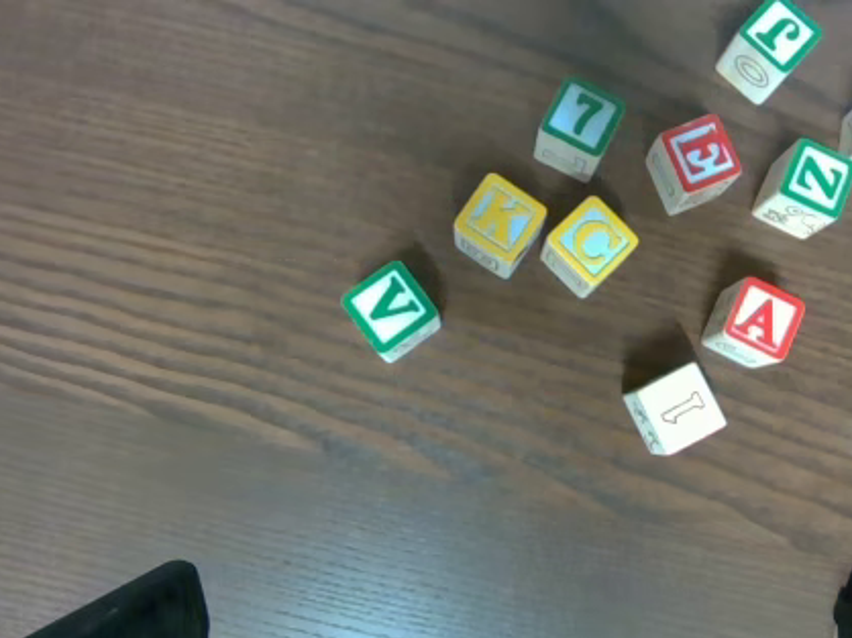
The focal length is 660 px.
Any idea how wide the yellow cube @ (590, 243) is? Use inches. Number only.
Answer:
1.5
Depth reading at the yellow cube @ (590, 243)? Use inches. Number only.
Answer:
11.2
